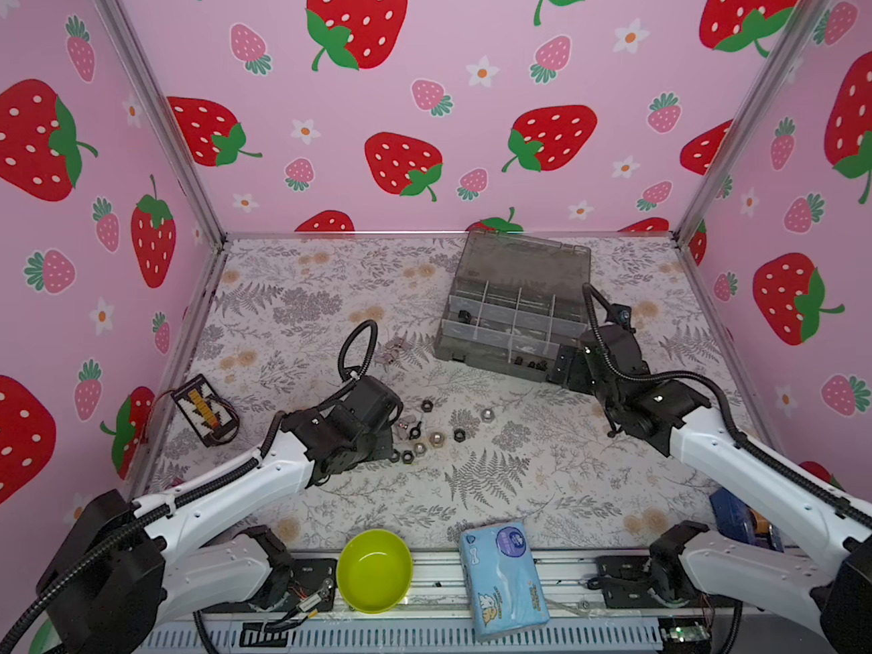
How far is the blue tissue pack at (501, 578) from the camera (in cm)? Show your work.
Real size ≈ 10.6 cm
Edges: (466, 587), (536, 569)
Size in the image = sqrt((536 - 466)^2 + (587 - 569)^2) = 72 px
Focal length ≈ 490 px
Distance = focal length * real size / size in the image = 490 * 10.6 / 72 = 72.1 cm
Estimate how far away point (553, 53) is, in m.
0.927
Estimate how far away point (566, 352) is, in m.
0.780
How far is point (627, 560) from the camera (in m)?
0.772
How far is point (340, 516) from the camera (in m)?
0.821
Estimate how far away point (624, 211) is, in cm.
121.6
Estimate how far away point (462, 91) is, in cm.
98.8
